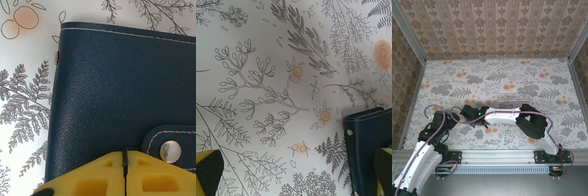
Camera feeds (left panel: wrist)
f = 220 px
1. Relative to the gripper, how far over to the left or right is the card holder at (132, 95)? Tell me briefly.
0.003m right or so.
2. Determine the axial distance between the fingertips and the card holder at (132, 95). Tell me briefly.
Around 0.014m forward.
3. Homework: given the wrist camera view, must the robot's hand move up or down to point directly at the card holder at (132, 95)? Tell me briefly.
Up, as the camera sees it.
